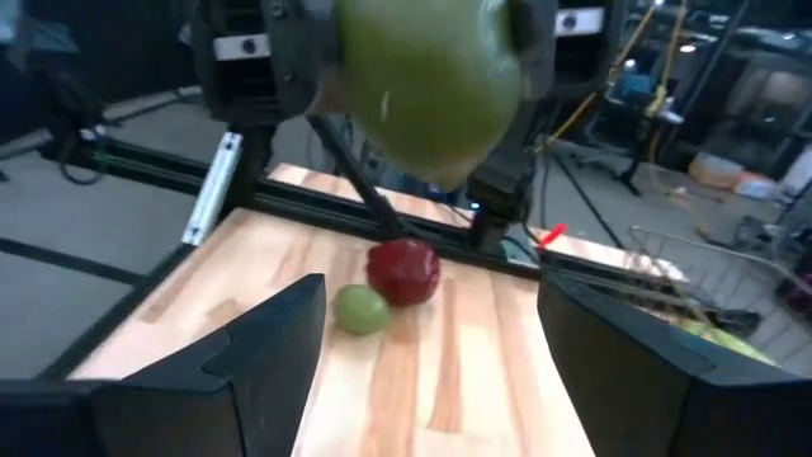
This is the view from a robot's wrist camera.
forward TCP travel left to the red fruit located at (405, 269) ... 31.0 centimetres
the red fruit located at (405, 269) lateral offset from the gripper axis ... left 0.9 centimetres
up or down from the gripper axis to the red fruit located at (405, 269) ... down
